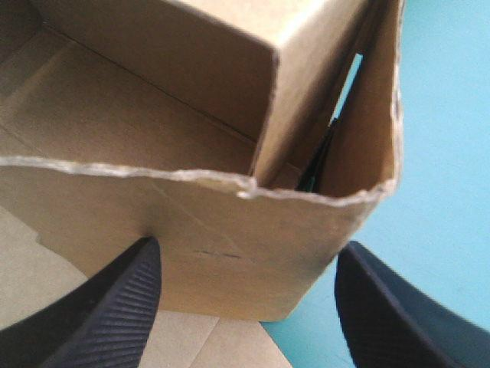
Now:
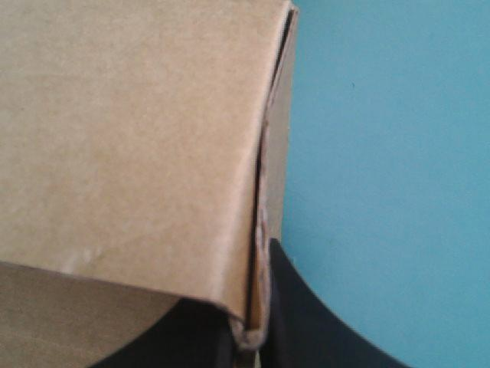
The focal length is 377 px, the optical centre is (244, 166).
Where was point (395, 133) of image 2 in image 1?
out of view
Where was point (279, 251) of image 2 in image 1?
on the gripper
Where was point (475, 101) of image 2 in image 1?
out of view
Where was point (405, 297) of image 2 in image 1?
out of view
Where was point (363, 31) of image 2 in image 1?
out of view
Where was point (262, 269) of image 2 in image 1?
moved
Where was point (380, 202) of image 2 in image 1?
out of view
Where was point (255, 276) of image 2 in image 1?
on the gripper
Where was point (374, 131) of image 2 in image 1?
out of view
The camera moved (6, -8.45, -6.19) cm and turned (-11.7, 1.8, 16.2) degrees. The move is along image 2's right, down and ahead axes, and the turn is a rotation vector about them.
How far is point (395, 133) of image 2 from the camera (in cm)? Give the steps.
Same point in image 1: out of view, so can't triangulate
Estimated depth ~ 33.9 cm
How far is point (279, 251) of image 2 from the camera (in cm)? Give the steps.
Same point in image 1: it moves with the camera, so can't triangulate
Estimated depth ~ 10.9 cm
